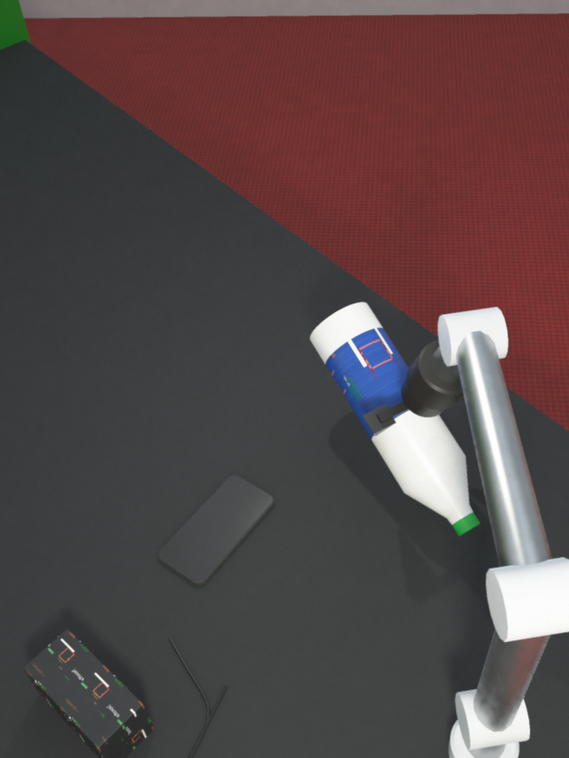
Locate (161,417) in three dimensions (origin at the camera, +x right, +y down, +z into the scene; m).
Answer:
(-0.177, 0.056, 1.301)

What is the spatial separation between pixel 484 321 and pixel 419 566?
0.36 m

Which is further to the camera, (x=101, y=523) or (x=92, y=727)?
(x=101, y=523)

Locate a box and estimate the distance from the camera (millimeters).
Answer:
[89, 697], 956 millimeters

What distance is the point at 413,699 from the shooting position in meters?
1.00

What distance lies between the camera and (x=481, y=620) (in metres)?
1.06

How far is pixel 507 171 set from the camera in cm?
287.7

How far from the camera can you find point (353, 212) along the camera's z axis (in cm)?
278.8

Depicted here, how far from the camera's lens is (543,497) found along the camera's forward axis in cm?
116.8

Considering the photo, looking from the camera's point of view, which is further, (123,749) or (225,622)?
(225,622)

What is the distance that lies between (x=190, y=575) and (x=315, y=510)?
182 millimetres

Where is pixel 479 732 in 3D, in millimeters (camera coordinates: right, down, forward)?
(185, 335, 856)

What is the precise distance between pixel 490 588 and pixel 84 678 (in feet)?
1.62

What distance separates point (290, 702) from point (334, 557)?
0.19 m

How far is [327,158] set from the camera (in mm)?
2990

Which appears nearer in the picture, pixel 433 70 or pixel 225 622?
pixel 225 622

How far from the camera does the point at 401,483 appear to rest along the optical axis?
1.11 metres

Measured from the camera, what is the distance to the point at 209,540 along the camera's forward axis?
3.768 feet
